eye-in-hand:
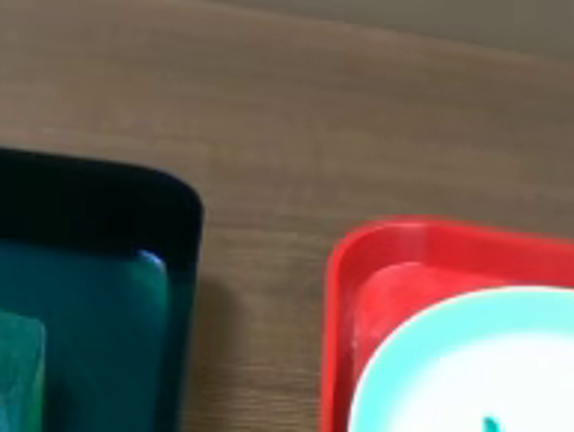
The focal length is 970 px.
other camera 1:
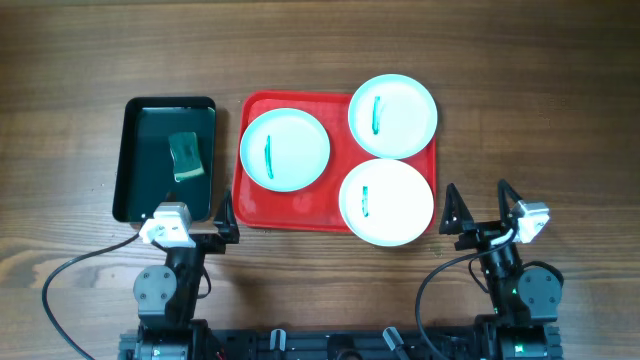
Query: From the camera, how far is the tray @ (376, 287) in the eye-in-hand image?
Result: 38.7 centimetres from the camera.
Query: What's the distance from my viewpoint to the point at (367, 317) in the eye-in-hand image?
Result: About 37.0 centimetres.
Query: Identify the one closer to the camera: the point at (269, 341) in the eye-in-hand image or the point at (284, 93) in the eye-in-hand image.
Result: Going with the point at (269, 341) in the eye-in-hand image.
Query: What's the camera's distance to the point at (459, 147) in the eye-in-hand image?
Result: That's 49.7 centimetres.
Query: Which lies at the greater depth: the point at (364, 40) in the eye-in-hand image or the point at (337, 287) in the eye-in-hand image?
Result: That would be the point at (364, 40) in the eye-in-hand image.
